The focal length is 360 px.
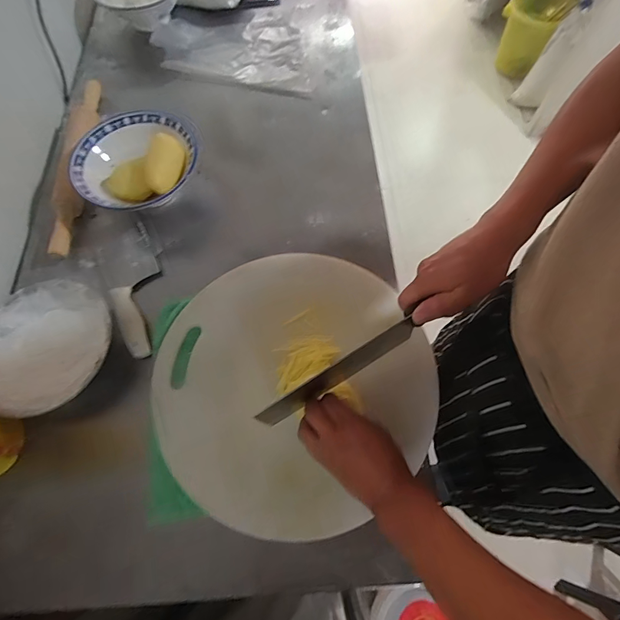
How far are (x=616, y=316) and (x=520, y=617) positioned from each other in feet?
0.743

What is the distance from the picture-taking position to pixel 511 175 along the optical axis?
5.649 feet

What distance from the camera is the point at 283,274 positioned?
545 mm

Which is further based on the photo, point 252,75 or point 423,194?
point 423,194

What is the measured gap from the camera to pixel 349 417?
0.401 m

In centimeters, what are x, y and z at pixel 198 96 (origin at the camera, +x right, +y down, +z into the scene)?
(-21.1, -40.5, 67.9)

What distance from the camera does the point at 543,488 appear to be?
0.364 m

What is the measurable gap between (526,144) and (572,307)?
74.78 inches

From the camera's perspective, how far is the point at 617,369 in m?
0.249

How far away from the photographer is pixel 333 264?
1.800ft

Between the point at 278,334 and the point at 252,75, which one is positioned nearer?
the point at 278,334

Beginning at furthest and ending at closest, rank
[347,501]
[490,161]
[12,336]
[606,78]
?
[490,161]
[12,336]
[347,501]
[606,78]

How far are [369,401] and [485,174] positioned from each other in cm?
169.8

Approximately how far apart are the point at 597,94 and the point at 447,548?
42.6 cm

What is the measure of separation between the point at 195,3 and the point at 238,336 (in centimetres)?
80.8

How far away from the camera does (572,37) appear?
1.581 meters

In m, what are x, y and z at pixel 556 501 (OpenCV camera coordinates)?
(0.250, 0.195, 0.362)

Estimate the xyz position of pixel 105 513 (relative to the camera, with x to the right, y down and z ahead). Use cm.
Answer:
(-27.7, 27.5, 48.4)

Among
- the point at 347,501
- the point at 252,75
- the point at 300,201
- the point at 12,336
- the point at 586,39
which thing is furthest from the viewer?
the point at 586,39

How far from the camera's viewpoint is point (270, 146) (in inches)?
26.27

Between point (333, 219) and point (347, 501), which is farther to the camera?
point (333, 219)

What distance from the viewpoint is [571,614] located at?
249 millimetres

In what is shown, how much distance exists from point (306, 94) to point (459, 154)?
1.351 meters
